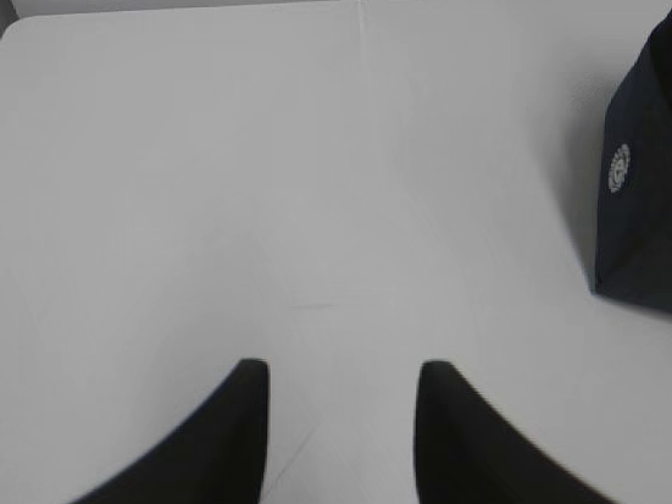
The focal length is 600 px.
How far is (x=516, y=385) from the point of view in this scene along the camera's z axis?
378 mm

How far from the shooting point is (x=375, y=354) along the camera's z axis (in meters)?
0.390

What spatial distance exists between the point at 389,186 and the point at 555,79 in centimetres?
22.7

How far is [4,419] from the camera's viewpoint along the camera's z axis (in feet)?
1.184

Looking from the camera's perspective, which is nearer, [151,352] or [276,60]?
[151,352]

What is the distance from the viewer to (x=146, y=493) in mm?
71

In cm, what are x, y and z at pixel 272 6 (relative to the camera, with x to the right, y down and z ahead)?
(-7.2, -28.0, 67.7)

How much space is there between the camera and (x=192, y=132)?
0.533 m

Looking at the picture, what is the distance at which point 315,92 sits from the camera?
573mm

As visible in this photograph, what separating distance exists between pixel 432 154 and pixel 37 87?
384mm

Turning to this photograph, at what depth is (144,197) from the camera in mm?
480

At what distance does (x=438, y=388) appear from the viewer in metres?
0.104

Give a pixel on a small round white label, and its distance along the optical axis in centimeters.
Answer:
[620, 169], 41.8 centimeters

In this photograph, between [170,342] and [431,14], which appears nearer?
[170,342]

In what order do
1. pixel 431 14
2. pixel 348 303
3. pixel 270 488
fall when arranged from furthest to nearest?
1. pixel 431 14
2. pixel 348 303
3. pixel 270 488

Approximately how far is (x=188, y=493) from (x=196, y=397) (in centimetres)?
31.3

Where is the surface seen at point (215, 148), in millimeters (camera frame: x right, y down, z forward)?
(-105, -90, 519)

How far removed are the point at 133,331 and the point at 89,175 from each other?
0.547 feet
